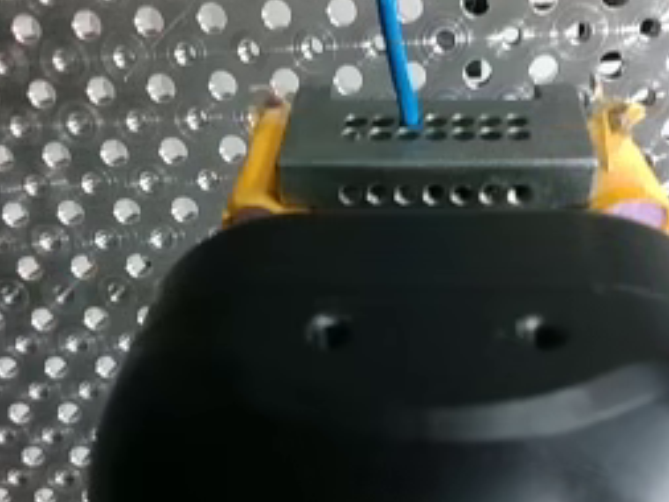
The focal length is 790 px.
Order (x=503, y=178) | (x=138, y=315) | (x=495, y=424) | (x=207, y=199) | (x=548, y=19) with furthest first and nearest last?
(x=138, y=315)
(x=207, y=199)
(x=548, y=19)
(x=503, y=178)
(x=495, y=424)

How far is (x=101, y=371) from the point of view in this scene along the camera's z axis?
12.17 inches

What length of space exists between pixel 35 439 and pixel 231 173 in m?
0.142

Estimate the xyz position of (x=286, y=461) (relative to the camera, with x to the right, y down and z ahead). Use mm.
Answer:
(-4, 18, 69)

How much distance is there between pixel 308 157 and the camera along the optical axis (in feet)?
0.393

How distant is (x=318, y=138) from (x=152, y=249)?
0.575ft

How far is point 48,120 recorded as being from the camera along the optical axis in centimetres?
27.8

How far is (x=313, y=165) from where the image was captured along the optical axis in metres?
0.119

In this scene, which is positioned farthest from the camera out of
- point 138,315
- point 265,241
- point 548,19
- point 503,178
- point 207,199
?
point 138,315

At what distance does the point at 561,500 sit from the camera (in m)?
0.065

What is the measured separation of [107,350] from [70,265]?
0.035m

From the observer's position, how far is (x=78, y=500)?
0.333 m

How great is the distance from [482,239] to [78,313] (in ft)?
0.792

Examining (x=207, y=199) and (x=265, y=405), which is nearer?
(x=265, y=405)

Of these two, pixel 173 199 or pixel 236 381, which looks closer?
pixel 236 381

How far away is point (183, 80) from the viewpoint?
26.4 cm

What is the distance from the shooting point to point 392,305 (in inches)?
3.16

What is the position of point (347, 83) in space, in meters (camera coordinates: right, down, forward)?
(0.004, -0.053, 0.255)

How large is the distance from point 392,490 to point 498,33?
0.661 ft

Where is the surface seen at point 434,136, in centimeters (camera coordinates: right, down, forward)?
(1.6, -1.8, 12.4)

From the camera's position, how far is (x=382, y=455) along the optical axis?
0.067 m

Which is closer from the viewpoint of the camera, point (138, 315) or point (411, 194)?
point (411, 194)
